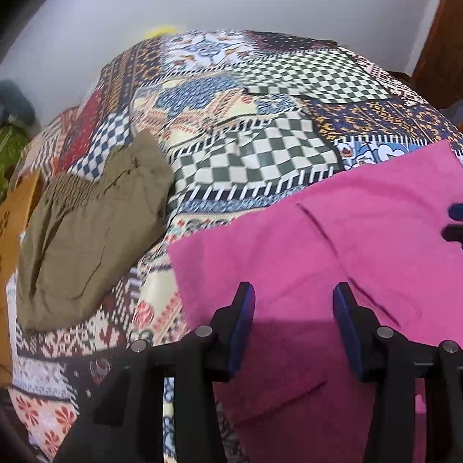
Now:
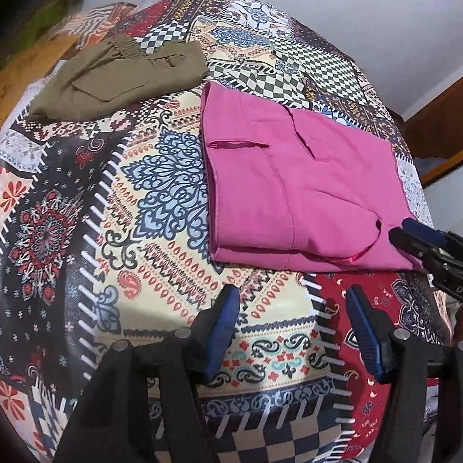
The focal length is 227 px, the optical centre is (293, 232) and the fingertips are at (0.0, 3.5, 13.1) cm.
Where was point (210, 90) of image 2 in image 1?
[179, 262]
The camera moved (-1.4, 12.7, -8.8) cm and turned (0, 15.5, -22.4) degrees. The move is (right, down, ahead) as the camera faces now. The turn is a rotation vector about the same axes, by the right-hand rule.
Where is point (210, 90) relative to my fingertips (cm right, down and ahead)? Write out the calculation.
Same point in image 1: (179, 262)
Lens distortion: significant, but it mostly cancels in the depth
Corrected for the turn = (179, 262) rotated by (0, -15.5, 22.4) degrees = (85, 199)
Parallax in x = 85 − 210 = -125 px
Pixels from centre = 85 − 293 = -208 px
Depth = (focal length × move right − pixels from centre × move ahead) / parallax = (227 × (-1.4) − (-208) × (-8.8)) / (-125) = (-317.8 − 1830.4) / (-125) = -2148.2 / (-125) = 17.2 cm
Right of the camera ≈ -7.8 cm
Down from the camera ≈ -13.2 cm
Offset = (right, down, depth) − fingertips = (-7.8, -13.2, 17.2) − (0.0, 3.5, 13.1) = (-7.8, -16.7, 4.1) cm
Would the fingertips close on that exact spot? no
